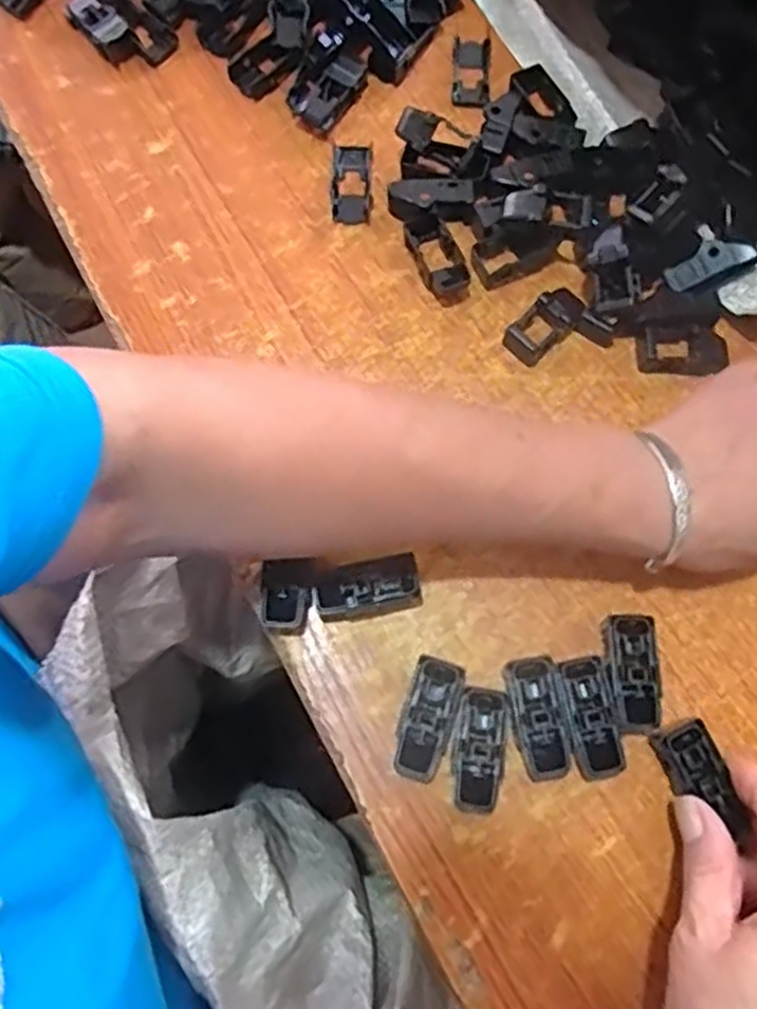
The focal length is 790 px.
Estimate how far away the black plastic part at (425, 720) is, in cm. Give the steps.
Endpoints: (446, 660), (408, 778)
Physical size ≈ 5.6 cm
Apparent size = √((446 − 408)² + (778 − 660)²) = 124 px
Depth = focal length × physical size / apparent size = 790 × 5.6 / 124 = 35.7 cm
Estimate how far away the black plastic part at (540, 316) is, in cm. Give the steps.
Endpoints: (512, 355), (575, 295)
Physical size ≈ 4.8 cm
Apparent size = √((575 − 512)² + (355 − 295)²) = 87 px
Depth = focal length × physical size / apparent size = 790 × 4.8 / 87 = 43.6 cm
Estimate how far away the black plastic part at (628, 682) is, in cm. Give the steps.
Endpoints: (625, 614), (641, 734)
Physical size ≈ 5.6 cm
Apparent size = √((641 − 625)² + (734 − 614)²) = 121 px
Depth = focal length × physical size / apparent size = 790 × 5.6 / 121 = 36.6 cm
